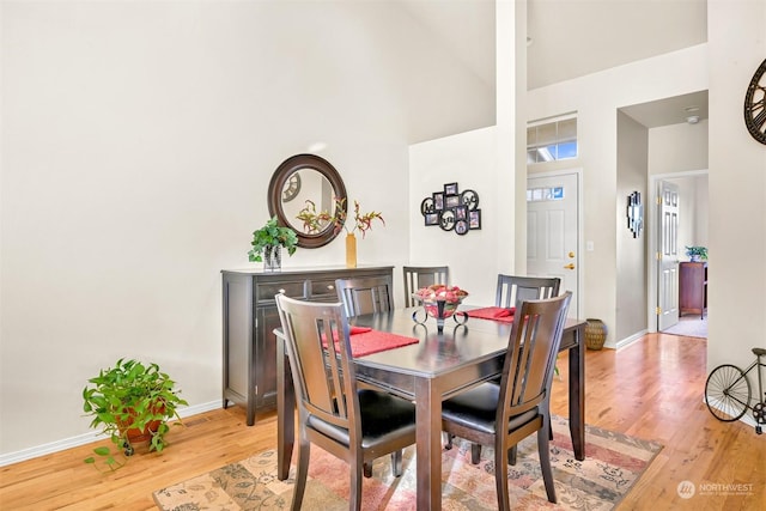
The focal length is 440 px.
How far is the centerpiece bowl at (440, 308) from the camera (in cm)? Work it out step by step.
Endpoints: (412, 314), (468, 314)
Real size ~ 27.5 cm
Size in pixels = 468 - 412 = 56 px
Distance from the camera = focal length * real size / size in pixels = 440 * 27.5 / 56 = 216.1 cm
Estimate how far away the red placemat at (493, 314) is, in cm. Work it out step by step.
Endpoints: (464, 312), (514, 316)
Real size ~ 28.6 cm
Size in pixels = sqrt((514 - 464)**2 + (316 - 312)**2) = 50 px
Distance from the camera = focal length * real size / size in pixels = 440 * 28.6 / 50 = 251.7 cm
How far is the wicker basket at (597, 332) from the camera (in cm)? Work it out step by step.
Endpoints: (596, 318), (596, 350)
Real size ~ 34.4 cm
Size in pixels = 350 - 318 = 32 px
Distance from the camera = focal length * real size / size in pixels = 440 * 34.4 / 32 = 473.0 cm
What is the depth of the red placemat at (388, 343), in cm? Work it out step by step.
Endpoints: (351, 354), (417, 338)
Real size ~ 29.4 cm
Size in pixels = sqrt((417 - 351)**2 + (354 - 338)**2) = 68 px
Distance from the camera = focal length * real size / size in pixels = 440 * 29.4 / 68 = 190.2 cm
